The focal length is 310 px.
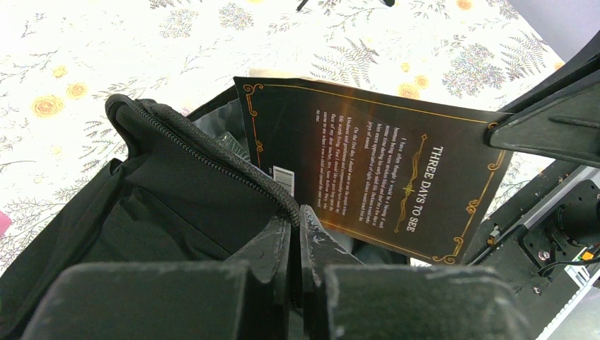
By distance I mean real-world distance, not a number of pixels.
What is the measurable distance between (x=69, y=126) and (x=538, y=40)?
2.814 ft

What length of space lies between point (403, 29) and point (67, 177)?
58.8 cm

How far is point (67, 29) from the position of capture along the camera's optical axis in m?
0.441

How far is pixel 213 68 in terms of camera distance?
0.465m

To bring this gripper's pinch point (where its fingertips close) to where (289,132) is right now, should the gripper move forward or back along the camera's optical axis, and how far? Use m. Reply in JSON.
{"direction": "forward", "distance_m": 0.067}

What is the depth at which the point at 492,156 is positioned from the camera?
0.199 m

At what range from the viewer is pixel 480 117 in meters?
0.190

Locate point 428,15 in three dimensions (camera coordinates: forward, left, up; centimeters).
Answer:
(58.9, -24.8, 30.7)

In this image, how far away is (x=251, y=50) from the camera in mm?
488

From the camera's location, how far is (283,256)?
0.275 feet

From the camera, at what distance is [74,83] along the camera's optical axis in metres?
0.417

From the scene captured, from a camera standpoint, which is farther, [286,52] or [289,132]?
[286,52]

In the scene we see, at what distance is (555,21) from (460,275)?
0.841 m

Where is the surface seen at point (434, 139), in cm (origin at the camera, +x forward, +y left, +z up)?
(19.9, -8.7, 2.2)

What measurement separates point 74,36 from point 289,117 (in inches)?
16.87

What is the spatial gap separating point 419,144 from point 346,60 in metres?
0.358

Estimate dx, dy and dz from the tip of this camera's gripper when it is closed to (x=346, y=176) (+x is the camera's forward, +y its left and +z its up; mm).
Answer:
(78, -36, 16)

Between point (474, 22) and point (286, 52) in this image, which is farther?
point (474, 22)

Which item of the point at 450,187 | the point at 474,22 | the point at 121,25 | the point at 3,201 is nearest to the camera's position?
the point at 450,187

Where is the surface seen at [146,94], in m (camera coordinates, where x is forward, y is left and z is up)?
(0.431, 0.222, 0.112)

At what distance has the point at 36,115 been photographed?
0.395m

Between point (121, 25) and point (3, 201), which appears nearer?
point (3, 201)

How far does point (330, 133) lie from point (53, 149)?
1.246ft

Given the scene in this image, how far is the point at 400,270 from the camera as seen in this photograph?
0.034 metres

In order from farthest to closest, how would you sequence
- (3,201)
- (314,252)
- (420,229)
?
1. (3,201)
2. (420,229)
3. (314,252)

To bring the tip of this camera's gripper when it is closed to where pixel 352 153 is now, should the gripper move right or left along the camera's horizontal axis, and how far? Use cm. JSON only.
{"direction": "right", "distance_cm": 3.8}

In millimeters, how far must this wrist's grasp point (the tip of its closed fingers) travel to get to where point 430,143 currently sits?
109
